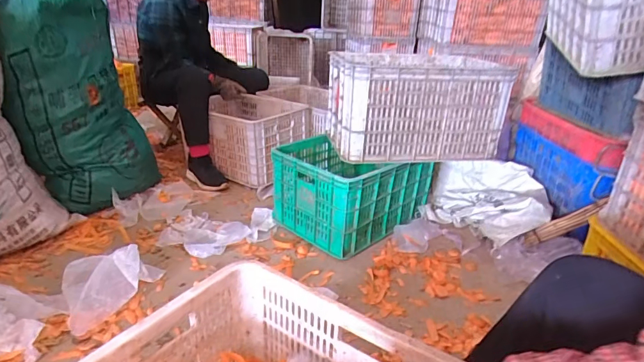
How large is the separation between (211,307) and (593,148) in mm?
1123

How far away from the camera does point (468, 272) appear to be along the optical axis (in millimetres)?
1115

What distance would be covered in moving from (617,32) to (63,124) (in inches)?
60.25

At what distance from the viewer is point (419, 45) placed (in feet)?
7.211

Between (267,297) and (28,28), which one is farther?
(28,28)

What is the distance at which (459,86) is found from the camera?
3.662 feet

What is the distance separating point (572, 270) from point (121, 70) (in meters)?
2.725

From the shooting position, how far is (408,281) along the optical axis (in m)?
1.062

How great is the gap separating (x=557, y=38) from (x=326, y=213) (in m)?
0.881

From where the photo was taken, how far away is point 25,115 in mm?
1147

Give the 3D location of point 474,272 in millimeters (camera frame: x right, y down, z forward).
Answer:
(434, 262, 1116)

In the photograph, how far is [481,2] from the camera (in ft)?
5.972

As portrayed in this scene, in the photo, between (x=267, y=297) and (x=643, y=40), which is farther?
(x=643, y=40)

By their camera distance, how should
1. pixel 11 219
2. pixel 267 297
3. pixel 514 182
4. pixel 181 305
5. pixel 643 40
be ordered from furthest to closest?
pixel 514 182
pixel 11 219
pixel 643 40
pixel 267 297
pixel 181 305

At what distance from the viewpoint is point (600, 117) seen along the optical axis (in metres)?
1.180

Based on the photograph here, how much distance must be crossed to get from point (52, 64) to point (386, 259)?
3.730ft

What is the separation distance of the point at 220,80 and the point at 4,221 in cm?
92.8

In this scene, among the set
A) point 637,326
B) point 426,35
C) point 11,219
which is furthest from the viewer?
point 426,35

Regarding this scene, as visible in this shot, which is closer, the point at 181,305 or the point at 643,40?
the point at 181,305

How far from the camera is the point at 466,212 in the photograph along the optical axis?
1311 mm

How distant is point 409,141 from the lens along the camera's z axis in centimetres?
116.1

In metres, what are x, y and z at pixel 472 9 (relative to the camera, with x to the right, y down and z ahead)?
(0.699, -0.801, 1.822)

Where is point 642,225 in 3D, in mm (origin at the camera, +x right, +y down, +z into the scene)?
(590, 82, 720)
